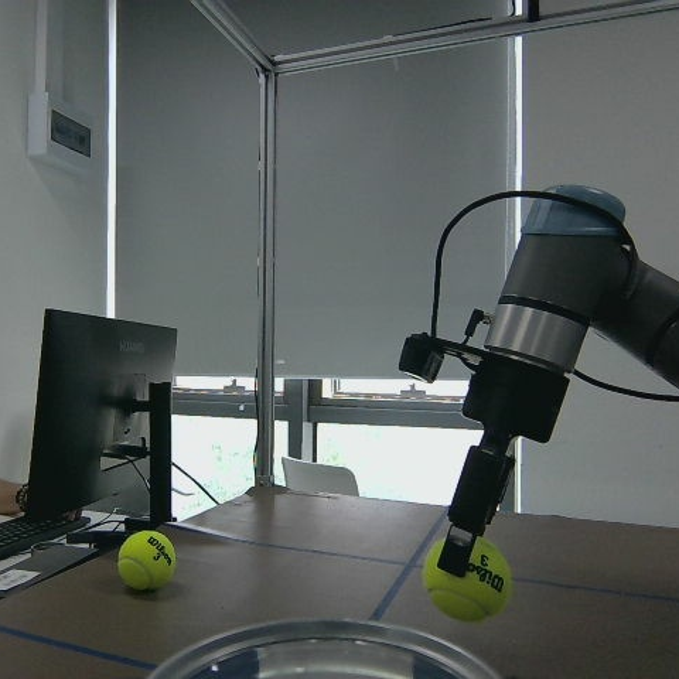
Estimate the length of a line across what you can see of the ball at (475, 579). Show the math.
Real size ≈ 7.3 cm
Edges: (423, 579), (511, 579)
Size in the image = 511 - 423 = 88 px
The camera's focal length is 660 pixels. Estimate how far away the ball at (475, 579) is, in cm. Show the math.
Depth = focal length · real size / size in the image = 660 · 7.3 / 88 = 54.8 cm
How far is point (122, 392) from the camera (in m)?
1.189
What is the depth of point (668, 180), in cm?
214.6
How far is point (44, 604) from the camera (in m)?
0.730
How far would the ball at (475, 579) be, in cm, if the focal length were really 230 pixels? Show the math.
Depth = focal length · real size / size in the image = 230 · 7.3 / 88 = 19.1 cm
